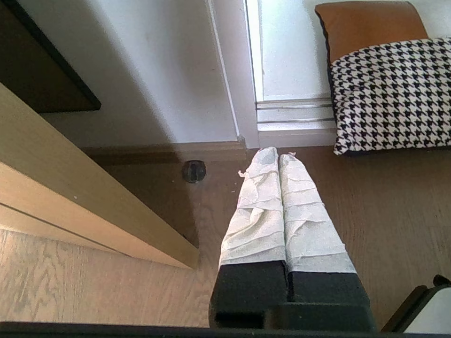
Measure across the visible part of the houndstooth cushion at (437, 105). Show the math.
Physical size ~ 23.3 cm
Edge pixels: (436, 38), (439, 146)
Size in pixels = sqrt((439 - 436)**2 + (146 - 38)**2) = 108 px
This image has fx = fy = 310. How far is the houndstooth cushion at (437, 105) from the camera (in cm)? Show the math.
Distance from the camera = focal length * physical size / size in pixels = 310 * 23.3 / 108 = 66.9 cm
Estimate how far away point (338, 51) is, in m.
0.718
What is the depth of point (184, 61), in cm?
50.8
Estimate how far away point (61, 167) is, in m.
0.255
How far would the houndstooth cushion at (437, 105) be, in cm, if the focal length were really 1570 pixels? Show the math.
Distance from the camera = focal length * physical size / size in pixels = 1570 * 23.3 / 108 = 338.7 cm
